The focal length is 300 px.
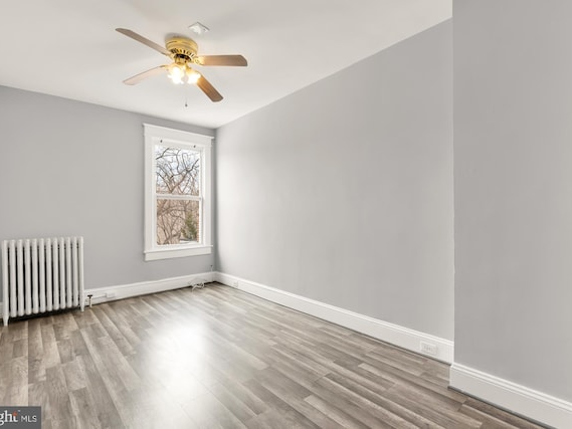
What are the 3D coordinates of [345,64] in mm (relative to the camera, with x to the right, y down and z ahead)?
(609, -1530, 3000)

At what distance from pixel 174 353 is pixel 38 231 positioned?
258 centimetres

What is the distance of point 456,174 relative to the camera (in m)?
2.01

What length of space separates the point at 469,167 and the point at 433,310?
3.96 ft

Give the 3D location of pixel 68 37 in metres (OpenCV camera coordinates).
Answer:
(-1.81, -1.48, 2.52)

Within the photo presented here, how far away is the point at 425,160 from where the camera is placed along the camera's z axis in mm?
2463

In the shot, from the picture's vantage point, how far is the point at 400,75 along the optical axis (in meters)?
2.62

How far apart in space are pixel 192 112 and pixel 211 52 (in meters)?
1.77

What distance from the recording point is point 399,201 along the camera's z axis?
2636 mm

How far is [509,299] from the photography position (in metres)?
1.78

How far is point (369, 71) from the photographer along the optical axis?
2862 mm

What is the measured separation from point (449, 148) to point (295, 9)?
5.20 ft

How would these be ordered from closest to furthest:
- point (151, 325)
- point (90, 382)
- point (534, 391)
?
point (534, 391) → point (90, 382) → point (151, 325)

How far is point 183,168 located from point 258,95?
202 centimetres

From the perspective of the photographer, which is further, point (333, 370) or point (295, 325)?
point (295, 325)

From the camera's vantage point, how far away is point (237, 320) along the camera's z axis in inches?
132

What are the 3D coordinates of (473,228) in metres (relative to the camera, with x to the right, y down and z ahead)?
(1.25, 0.09, 1.93)

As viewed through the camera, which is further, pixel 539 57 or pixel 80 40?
pixel 80 40

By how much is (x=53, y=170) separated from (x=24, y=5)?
221cm

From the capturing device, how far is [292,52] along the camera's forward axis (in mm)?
2759

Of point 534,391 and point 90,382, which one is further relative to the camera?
point 90,382

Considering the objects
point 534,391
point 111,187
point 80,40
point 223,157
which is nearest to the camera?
point 534,391

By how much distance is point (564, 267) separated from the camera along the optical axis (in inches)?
62.9
